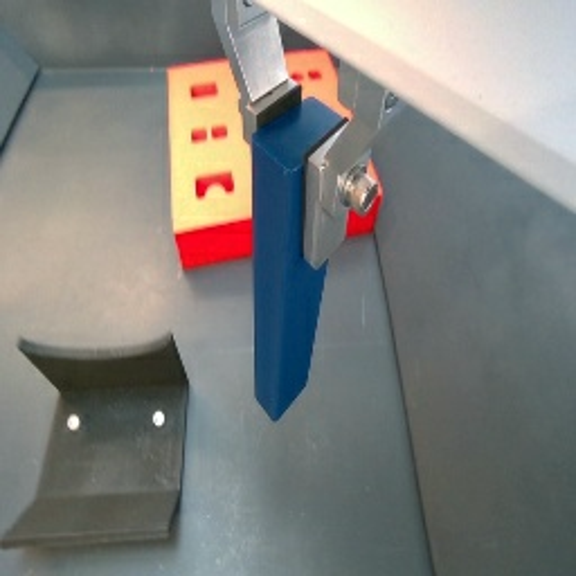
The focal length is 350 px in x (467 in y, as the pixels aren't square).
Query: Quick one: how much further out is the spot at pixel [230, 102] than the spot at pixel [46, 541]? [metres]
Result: about 0.201 metres
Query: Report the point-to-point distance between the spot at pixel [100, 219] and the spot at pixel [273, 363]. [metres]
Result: about 0.334 metres
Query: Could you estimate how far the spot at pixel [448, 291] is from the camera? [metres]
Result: about 0.328 metres
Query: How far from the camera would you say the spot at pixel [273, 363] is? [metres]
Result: about 0.195 metres
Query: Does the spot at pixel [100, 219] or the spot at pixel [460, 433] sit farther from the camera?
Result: the spot at pixel [100, 219]
